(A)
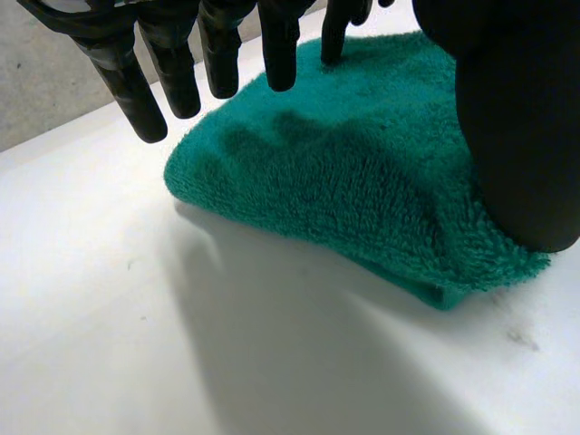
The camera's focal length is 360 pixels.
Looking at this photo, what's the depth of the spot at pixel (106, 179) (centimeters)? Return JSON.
{"value_cm": 33.7}
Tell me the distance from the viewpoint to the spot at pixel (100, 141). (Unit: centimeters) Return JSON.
{"value_cm": 43.2}
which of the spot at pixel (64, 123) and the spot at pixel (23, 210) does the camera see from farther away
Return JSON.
{"value": "spot at pixel (64, 123)"}
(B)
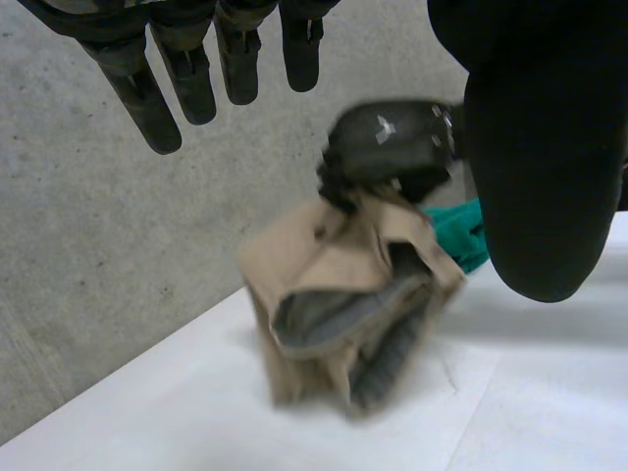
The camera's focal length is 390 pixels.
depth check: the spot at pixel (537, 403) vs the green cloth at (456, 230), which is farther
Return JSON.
{"value": "green cloth at (456, 230)"}
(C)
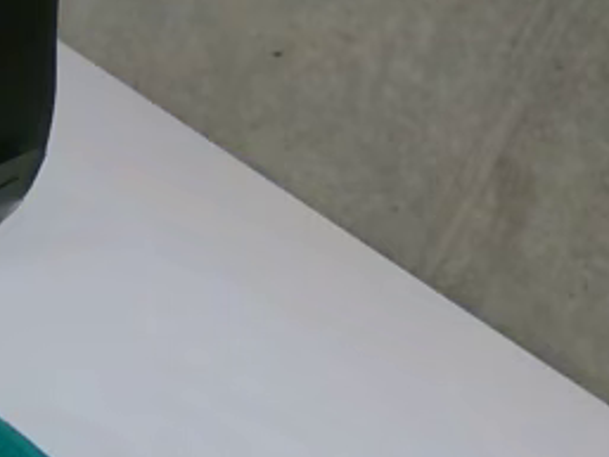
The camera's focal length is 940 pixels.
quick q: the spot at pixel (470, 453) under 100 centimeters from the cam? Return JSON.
{"value": true}
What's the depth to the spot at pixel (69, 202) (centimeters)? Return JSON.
{"value_cm": 62.7}
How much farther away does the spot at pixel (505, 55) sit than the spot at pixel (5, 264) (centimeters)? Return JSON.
{"value_cm": 16.5}
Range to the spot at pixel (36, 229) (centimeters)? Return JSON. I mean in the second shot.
{"value_cm": 55.6}
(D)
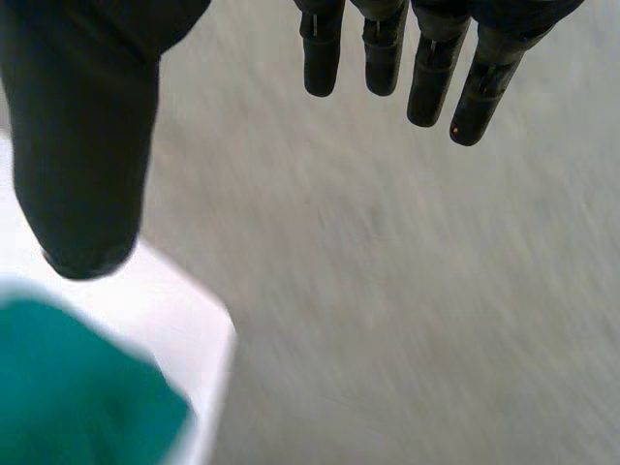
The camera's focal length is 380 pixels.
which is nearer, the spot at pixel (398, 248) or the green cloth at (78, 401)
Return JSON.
{"value": "green cloth at (78, 401)"}
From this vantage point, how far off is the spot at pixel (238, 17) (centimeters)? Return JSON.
{"value_cm": 50.3}
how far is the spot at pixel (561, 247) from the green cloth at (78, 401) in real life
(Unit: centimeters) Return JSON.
{"value_cm": 68.4}
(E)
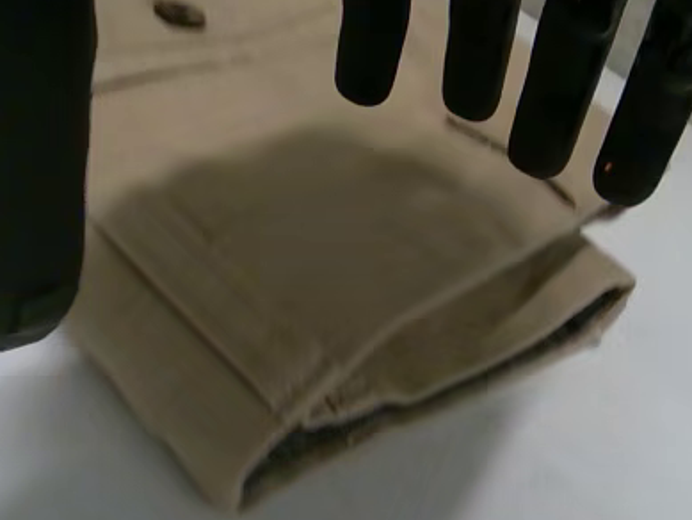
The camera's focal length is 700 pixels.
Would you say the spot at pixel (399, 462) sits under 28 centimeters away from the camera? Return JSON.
{"value": true}
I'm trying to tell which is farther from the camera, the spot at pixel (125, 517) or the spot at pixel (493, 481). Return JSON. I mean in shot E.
{"value": "spot at pixel (493, 481)"}
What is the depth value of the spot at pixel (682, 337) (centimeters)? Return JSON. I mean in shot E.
{"value_cm": 28.2}
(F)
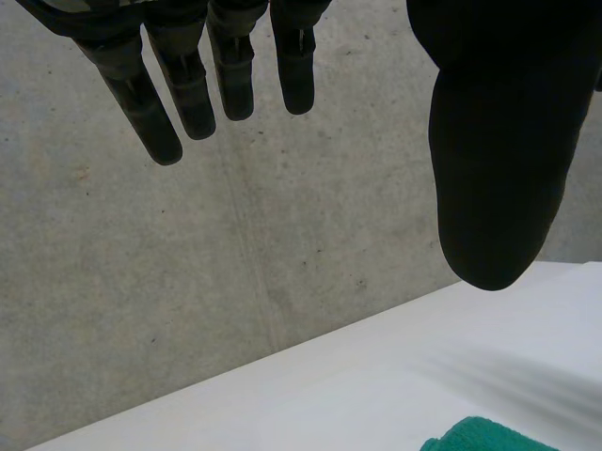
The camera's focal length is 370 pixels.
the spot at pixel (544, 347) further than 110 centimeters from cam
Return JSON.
{"value": false}
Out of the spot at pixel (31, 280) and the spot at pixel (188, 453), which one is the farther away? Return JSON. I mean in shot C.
{"value": "spot at pixel (31, 280)"}
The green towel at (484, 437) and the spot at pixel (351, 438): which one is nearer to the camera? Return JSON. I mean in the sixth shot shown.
{"value": "green towel at (484, 437)"}
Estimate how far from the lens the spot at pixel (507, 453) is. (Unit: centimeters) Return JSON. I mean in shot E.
{"value_cm": 18.6}
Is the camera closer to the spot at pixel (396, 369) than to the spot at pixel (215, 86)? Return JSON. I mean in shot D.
{"value": false}
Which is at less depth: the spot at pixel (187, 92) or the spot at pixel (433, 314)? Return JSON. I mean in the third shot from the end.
{"value": "spot at pixel (187, 92)"}
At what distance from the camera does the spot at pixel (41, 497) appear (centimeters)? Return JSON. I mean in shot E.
{"value_cm": 12.6}
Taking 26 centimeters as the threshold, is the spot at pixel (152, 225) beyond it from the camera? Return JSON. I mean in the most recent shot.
{"value": true}
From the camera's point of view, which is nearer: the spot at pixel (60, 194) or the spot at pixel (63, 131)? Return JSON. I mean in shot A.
{"value": "spot at pixel (60, 194)"}
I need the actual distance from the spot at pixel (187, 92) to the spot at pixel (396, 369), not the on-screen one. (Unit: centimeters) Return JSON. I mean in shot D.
{"value_cm": 56.9}
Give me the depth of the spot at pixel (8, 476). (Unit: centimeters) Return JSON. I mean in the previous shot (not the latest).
{"value_cm": 12.6}
